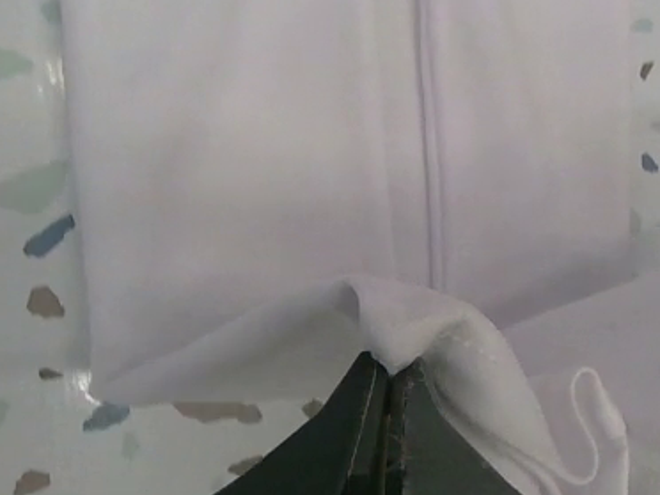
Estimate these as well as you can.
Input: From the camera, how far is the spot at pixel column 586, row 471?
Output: approx. 5.9 inches
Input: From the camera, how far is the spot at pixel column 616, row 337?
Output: approx. 6.9 inches
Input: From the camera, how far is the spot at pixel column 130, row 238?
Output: approx. 8.8 inches
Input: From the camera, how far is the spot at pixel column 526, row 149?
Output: approx. 10.7 inches
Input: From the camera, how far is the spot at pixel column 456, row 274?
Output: approx. 10.6 inches
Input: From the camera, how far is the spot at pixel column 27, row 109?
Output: approx. 8.3 inches
